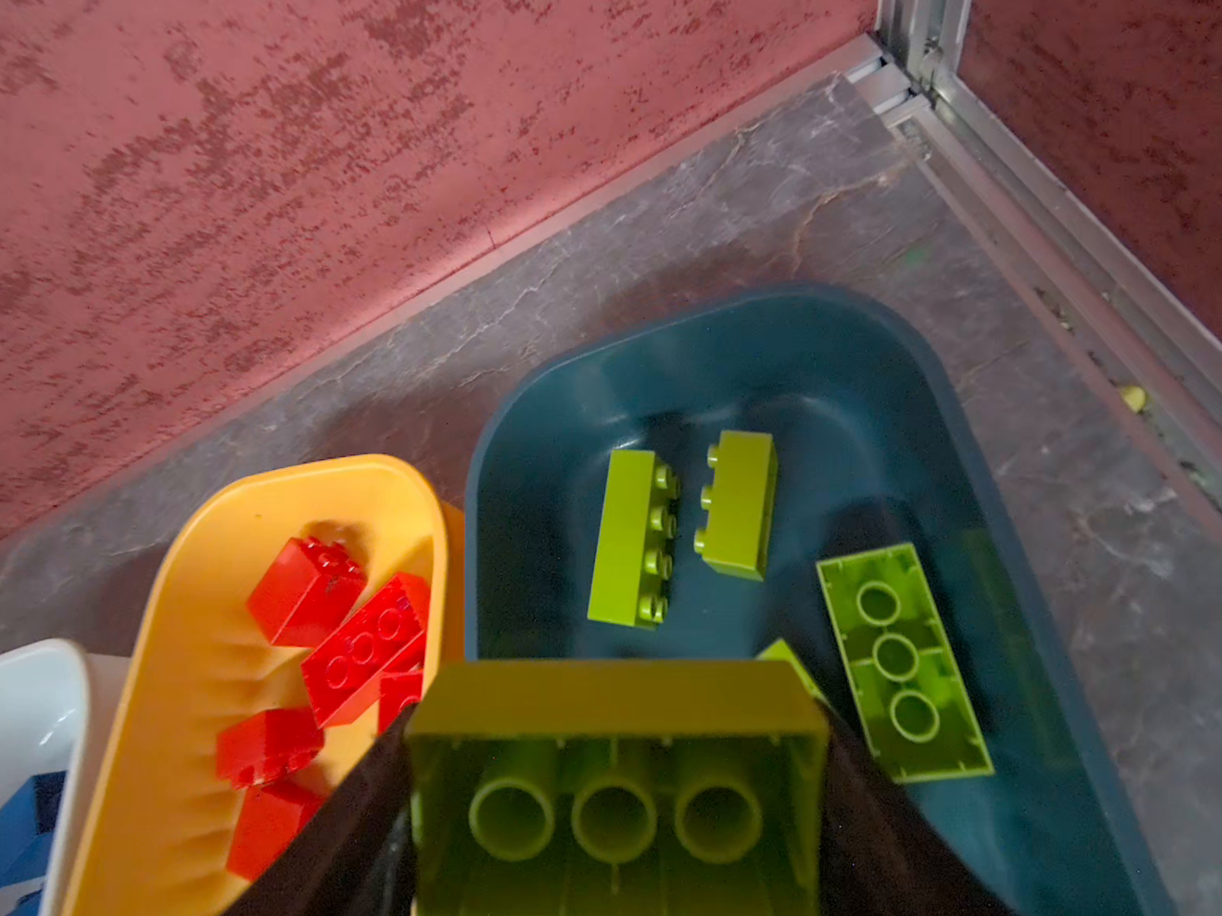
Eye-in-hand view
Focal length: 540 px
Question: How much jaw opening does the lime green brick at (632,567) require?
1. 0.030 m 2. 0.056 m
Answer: 1

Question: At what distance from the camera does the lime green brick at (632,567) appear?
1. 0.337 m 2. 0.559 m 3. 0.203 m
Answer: 3

